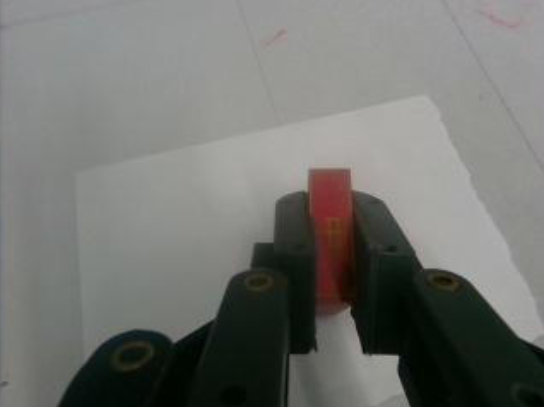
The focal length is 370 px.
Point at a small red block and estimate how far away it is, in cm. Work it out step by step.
Position in the image: (329, 231)
Endpoints: (329, 169), (334, 311)
Span in the image = √((334 - 329)² + (311 - 169)²) = 142 px
True span ≈ 3.7 cm
Depth = focal length · true span / span in the image = 370 · 3.7 / 142 = 9.6 cm
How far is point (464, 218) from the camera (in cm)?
13.4
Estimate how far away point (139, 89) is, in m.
0.154
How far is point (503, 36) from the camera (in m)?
0.165
